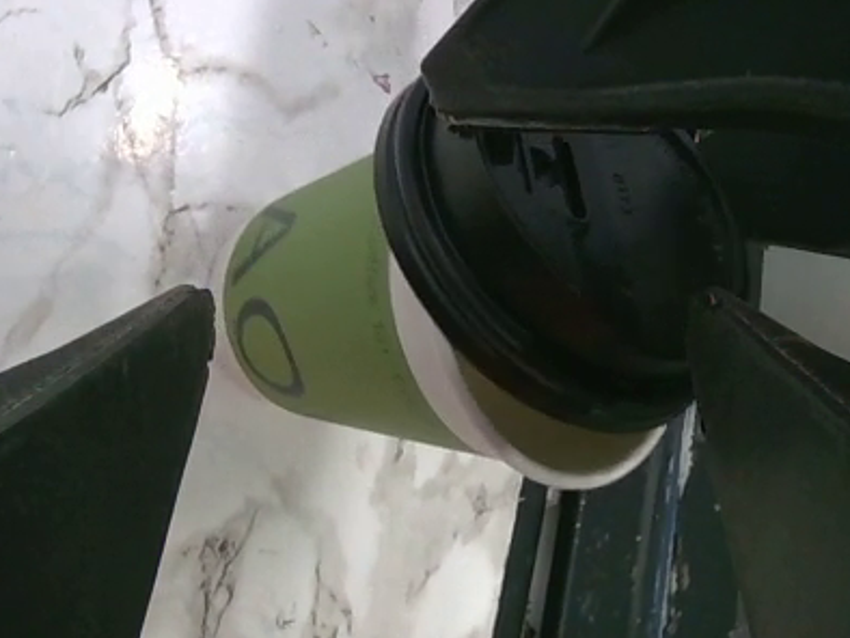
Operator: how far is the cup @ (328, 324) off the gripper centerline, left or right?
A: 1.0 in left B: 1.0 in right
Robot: A: 1.0 in left
